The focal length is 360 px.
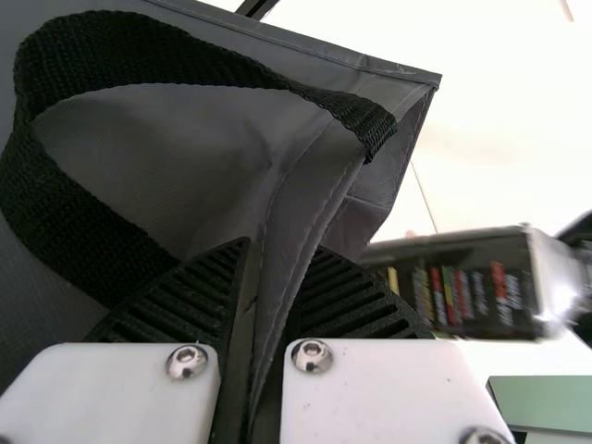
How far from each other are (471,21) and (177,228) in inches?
27.25

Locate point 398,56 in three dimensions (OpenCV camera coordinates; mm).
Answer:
(196, -307, 690)

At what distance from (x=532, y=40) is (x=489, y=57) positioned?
7.1 centimetres

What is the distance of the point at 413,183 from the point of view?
32.13 inches

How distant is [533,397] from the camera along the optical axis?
4.483ft

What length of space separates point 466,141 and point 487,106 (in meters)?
0.078

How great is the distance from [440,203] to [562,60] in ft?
1.111

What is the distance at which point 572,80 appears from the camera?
2.029 ft

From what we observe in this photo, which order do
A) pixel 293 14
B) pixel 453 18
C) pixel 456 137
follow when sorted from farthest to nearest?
pixel 456 137, pixel 453 18, pixel 293 14

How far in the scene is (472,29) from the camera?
67.4 cm

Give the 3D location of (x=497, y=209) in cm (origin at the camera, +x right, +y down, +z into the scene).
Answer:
(41.8, -1.4, 74.4)

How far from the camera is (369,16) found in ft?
1.682

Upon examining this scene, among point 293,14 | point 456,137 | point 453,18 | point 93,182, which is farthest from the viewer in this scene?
point 456,137

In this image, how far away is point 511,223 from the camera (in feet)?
2.408

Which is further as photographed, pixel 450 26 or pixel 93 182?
pixel 450 26

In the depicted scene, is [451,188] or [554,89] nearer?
[554,89]

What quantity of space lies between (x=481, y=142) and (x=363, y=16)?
388mm

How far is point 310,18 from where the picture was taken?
1.544 feet

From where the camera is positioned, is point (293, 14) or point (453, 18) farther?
point (453, 18)

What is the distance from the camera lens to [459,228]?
804mm

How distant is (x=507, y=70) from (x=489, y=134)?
120 mm

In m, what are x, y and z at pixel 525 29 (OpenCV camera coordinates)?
(0.415, -0.338, 0.645)

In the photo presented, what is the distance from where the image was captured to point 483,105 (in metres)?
0.717
